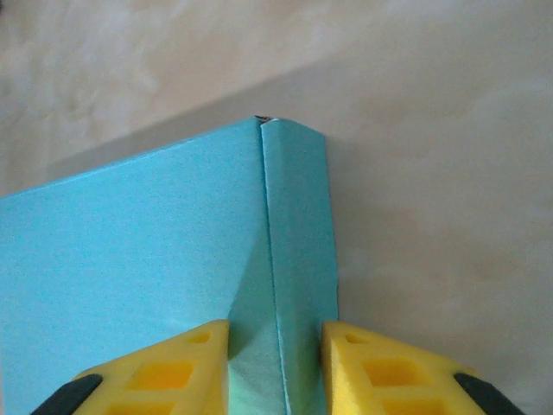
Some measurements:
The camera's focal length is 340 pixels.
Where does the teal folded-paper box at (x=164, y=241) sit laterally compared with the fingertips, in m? left: 0.035
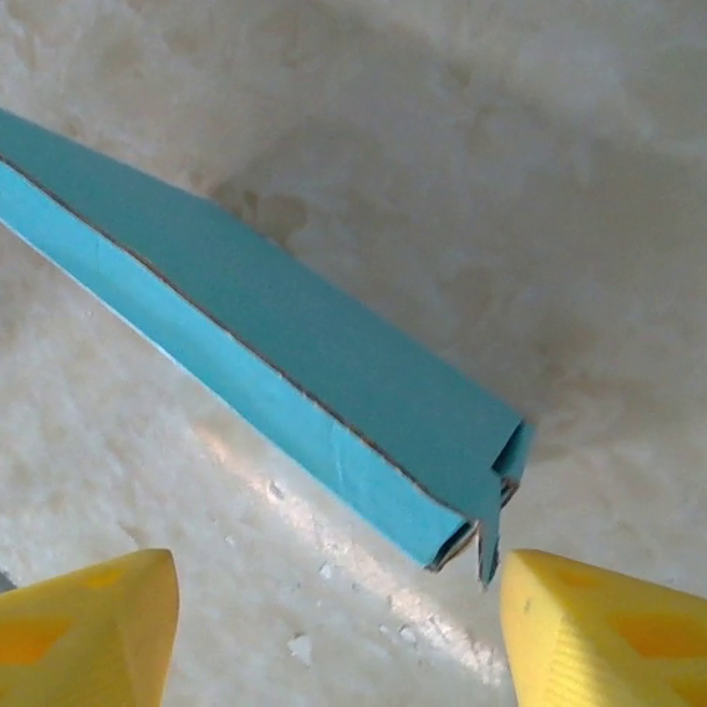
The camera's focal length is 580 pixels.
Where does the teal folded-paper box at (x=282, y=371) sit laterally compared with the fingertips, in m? left: 0.014
